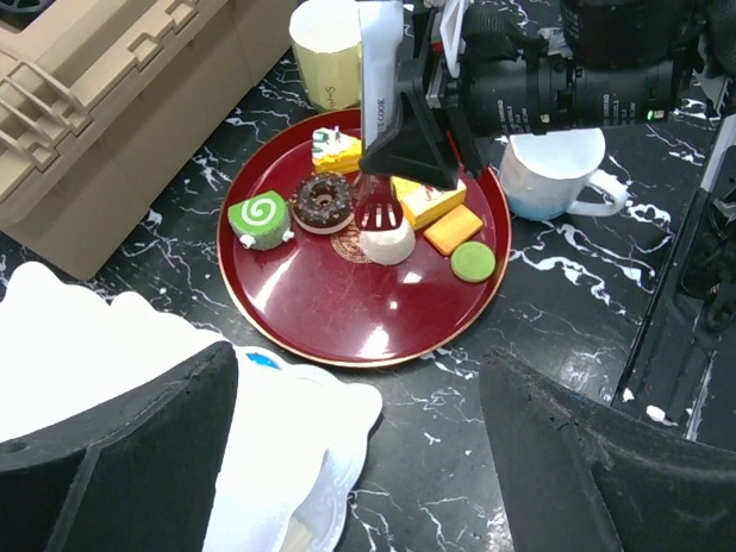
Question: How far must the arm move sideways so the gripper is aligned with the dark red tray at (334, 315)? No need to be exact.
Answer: Should be 0.03 m to the left.

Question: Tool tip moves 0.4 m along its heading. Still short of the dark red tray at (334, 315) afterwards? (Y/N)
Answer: N.

